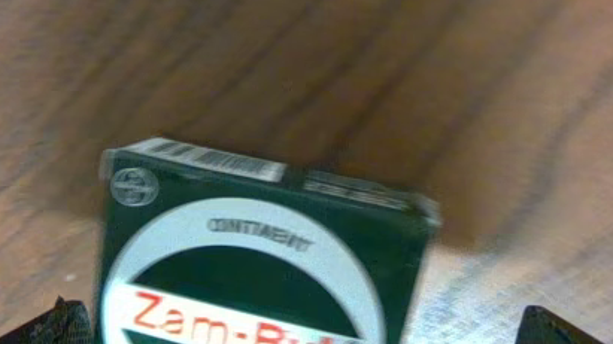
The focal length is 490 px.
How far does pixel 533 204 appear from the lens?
0.366 ft

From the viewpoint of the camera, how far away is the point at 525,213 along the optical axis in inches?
4.42

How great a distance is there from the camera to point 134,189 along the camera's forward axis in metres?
0.094

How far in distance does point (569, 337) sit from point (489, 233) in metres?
0.036

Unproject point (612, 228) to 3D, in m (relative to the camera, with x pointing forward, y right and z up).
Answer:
(0.111, 0.070, -0.013)

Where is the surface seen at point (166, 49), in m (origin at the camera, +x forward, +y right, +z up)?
(0.111, -0.033, 0.028)

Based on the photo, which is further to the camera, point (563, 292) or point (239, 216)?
point (563, 292)

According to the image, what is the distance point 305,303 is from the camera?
0.301ft

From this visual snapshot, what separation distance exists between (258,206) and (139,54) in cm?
5.0

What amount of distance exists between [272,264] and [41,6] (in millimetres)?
82

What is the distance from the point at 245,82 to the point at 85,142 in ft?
0.139

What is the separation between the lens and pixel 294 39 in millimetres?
109

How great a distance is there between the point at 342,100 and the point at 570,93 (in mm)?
50

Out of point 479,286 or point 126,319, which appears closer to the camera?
point 126,319

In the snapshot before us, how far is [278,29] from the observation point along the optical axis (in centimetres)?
10.9

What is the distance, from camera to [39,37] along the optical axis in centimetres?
11.3

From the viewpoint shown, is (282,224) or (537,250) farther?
(537,250)

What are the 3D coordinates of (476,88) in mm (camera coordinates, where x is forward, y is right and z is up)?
(108, 38, 19)

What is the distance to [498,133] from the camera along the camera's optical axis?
109mm

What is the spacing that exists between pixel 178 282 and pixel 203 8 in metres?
0.061

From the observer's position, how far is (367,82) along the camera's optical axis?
10.9 centimetres
